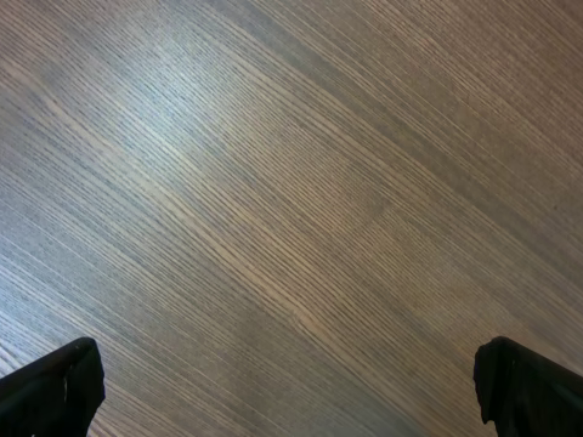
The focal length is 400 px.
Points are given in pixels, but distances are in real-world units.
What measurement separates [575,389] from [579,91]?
0.270 metres

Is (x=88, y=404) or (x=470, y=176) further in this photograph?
(x=470, y=176)

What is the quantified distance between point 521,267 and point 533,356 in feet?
0.691

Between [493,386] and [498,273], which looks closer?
[493,386]

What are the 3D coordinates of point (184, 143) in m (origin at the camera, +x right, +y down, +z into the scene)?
(-0.065, -0.045, 0.241)

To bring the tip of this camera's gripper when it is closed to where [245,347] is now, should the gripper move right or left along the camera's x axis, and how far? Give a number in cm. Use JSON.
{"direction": "left", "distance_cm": 2.9}

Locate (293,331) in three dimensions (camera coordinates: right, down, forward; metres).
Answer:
(0.001, 0.072, 0.250)

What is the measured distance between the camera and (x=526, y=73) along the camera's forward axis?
0.258 m

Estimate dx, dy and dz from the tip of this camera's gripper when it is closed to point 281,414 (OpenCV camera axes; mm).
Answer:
(-7, 91, 155)

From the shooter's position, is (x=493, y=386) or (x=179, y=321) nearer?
(x=493, y=386)

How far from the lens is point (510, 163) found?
25.9cm

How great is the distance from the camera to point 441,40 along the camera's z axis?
25.3cm

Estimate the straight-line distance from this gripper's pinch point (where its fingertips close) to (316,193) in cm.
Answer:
16.2

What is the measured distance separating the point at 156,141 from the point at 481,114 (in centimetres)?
20.9

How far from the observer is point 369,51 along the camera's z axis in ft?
0.819

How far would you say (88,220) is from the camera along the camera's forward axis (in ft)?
0.780

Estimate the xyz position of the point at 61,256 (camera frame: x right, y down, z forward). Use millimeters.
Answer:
(-138, 23, 237)

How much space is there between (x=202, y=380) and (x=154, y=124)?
16.1cm

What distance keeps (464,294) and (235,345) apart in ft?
0.502

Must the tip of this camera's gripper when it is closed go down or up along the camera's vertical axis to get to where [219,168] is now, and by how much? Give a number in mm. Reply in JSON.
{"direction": "up", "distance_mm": 65}

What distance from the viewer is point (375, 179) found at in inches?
9.91

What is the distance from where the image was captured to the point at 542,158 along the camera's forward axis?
0.261 m

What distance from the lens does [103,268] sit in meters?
0.239

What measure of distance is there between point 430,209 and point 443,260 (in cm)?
3.5

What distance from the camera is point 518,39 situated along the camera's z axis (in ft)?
0.845
